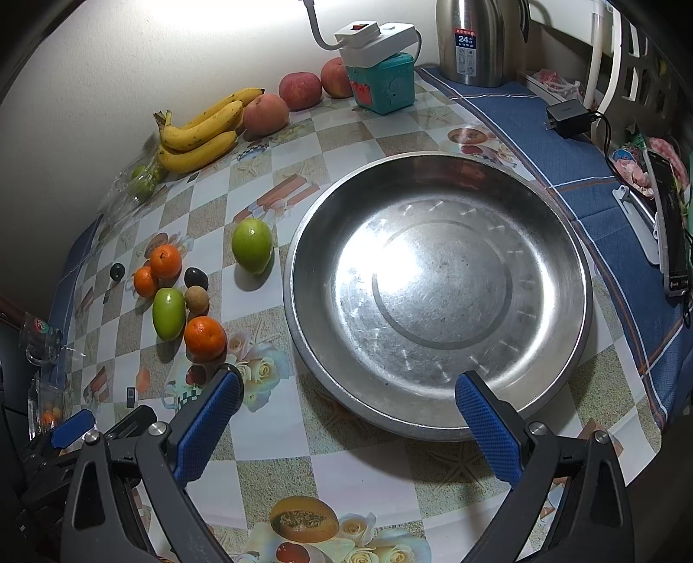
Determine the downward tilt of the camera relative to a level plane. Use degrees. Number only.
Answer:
60
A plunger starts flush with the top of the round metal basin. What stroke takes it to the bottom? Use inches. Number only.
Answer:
1.3
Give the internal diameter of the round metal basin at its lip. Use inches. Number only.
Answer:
8.5
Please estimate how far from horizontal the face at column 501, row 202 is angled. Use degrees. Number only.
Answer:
53
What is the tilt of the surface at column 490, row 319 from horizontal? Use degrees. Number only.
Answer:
1
